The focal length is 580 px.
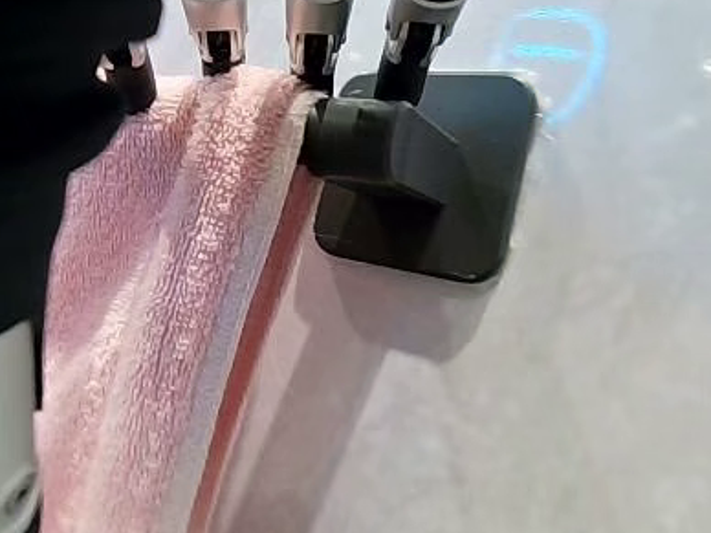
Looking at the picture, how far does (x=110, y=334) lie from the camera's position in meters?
0.148

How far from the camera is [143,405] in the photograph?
0.140 metres

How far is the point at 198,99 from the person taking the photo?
0.154 metres

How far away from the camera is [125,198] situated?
152 millimetres

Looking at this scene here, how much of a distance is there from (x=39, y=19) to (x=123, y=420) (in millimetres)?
117

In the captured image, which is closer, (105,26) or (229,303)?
(105,26)

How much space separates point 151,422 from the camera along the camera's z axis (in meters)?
0.139

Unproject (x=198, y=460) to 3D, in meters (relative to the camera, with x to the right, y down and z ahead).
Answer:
(-0.038, 0.048, 0.139)

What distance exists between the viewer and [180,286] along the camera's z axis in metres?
0.144

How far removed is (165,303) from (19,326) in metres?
0.089

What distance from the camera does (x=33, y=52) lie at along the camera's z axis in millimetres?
47

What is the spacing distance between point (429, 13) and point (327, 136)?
3.8 centimetres

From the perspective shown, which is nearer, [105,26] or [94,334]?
[105,26]

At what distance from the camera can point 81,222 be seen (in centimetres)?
15.5

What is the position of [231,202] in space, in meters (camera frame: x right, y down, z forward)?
(-0.031, -0.016, 0.142)

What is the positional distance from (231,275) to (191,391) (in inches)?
1.20

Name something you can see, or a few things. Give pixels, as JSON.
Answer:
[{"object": "cloth", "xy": [165, 319]}]
